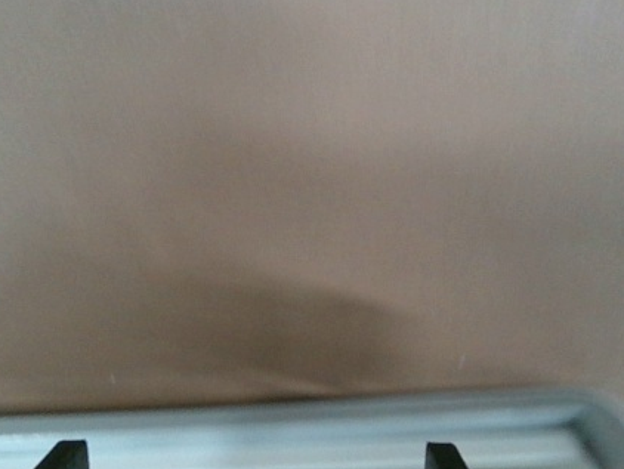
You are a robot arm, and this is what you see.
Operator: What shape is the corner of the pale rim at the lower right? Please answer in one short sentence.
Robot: The corner is rounded.
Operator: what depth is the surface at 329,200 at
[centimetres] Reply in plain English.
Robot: From the viewpoint of this photo, the surface at 329,200 is 18 cm away.
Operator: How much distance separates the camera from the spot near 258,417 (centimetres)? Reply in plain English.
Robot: The depth at the spot near 258,417 is 20 cm.
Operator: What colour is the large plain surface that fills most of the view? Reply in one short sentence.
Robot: The large surface is brownish tan.
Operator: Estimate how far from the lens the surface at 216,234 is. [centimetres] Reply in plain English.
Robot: From the lens, the surface at 216,234 is about 18 cm away.
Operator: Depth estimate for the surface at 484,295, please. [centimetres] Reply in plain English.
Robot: The camera sees the surface at 484,295 at a depth of 19 cm.
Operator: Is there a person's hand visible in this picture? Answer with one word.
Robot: No
